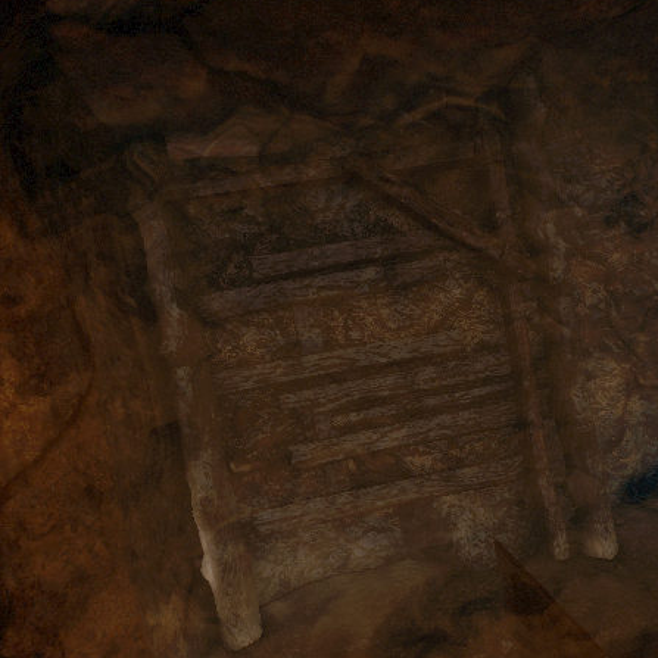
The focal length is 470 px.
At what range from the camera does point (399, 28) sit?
348cm

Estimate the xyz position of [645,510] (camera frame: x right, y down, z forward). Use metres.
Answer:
(3.51, 2.01, 4.73)

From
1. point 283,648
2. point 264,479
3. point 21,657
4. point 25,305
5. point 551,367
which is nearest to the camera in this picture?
point 21,657

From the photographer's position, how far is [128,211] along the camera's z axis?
14.2 feet

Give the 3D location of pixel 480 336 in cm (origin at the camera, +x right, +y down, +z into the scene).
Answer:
(163, 9, 488)

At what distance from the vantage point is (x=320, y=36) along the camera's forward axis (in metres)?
3.41

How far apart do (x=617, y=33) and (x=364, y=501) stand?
4.66m

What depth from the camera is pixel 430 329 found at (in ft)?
15.5

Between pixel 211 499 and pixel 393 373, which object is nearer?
pixel 211 499

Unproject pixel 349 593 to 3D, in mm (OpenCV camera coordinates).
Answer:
(213, 2634, 4468)

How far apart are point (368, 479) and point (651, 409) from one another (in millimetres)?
3533

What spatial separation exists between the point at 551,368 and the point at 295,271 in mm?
2576

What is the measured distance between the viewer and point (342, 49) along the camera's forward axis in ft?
11.7

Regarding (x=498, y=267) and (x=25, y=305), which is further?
(x=498, y=267)

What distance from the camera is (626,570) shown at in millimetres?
3770

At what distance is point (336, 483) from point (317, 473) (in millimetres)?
569

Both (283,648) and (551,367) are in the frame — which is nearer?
(283,648)

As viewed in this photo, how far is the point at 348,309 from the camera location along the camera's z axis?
476cm

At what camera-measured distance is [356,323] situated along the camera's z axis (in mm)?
4694

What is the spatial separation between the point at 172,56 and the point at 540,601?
4058 millimetres

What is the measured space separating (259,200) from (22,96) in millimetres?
2310

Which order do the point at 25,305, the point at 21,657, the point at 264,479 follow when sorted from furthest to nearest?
the point at 264,479
the point at 25,305
the point at 21,657

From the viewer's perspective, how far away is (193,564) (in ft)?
14.0
